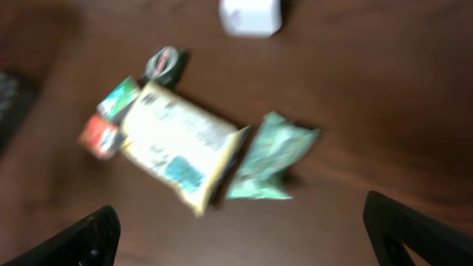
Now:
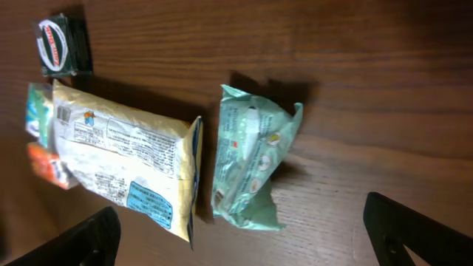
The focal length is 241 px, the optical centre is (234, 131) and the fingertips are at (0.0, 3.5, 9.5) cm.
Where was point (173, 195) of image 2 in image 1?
[211, 167]
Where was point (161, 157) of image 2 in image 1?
[213, 140]
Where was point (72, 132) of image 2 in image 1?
[149, 111]
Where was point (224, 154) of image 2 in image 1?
[256, 152]
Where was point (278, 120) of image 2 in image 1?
[304, 131]
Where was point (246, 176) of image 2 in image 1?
[273, 160]
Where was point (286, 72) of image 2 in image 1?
[309, 119]
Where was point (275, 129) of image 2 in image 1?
[301, 136]
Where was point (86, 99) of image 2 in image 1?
[173, 95]
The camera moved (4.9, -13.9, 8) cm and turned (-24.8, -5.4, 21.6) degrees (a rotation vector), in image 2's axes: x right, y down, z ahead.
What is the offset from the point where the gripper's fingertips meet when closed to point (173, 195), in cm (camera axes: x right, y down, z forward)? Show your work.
Same point in image 1: (211, 167)
Lens distortion: small
With the camera's turn undone = (211, 167) rotated by (24.8, 5.4, -21.6) degrees = (228, 65)
Shift in y = 65 - 195 = -130 px
Pixels from centre = 65 - 131 = -66 px
Depth = (focal length * move down - pixels from centre * move ahead) / shift = (241 * (-13.9) - (-66) * 8) / (-130) = (-3349.9 - (-528)) / (-130) = -2821.9 / (-130) = 21.7 cm
Right of the camera = (x - centre x) * depth / focal length = (173 - 234) * 21.7 / 241 = -5.5 cm
Down from the camera = (y - centre y) * depth / focal length = (195 - 131) * 21.7 / 241 = 5.8 cm
From the fingertips = (right, down, depth) - fingertips = (-5.5, 5.8, 21.7) - (0.0, 3.5, 9.5) = (-5.5, 2.3, 12.2) cm
Is that point where the fingertips would close? no
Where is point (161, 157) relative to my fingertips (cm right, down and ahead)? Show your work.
Same point in image 1: (213, 140)
Lens distortion: small
With the camera's turn undone = (213, 140) rotated by (24.8, 5.4, -21.6) degrees = (219, 37)
Shift in y = 37 - 157 = -120 px
Pixels from centre = 37 - 131 = -94 px
Depth = (focal length * move down - pixels from centre * move ahead) / shift = (241 * (-13.9) - (-94) * 8) / (-120) = (-3349.9 - (-752)) / (-120) = -2597.9 / (-120) = 21.6 cm
Right of the camera = (x - centre x) * depth / focal length = (161 - 234) * 21.6 / 241 = -6.5 cm
Down from the camera = (y - centre y) * depth / focal length = (157 - 131) * 21.6 / 241 = 2.3 cm
From the fingertips = (right, down, depth) - fingertips = (-6.5, 2.3, 21.6) - (0.0, 3.5, 9.5) = (-6.5, -1.2, 12.1) cm
Is that point where the fingertips would close? no
